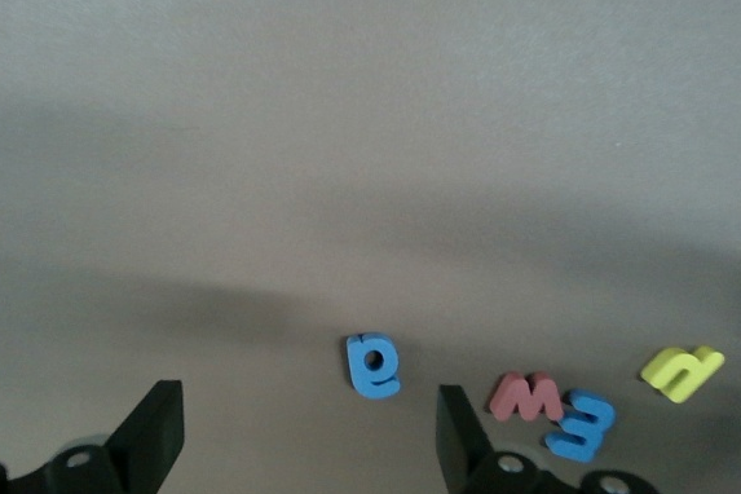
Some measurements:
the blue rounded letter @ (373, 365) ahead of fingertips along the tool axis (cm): 8.5
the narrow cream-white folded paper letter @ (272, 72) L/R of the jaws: no narrow cream-white folded paper letter in this image
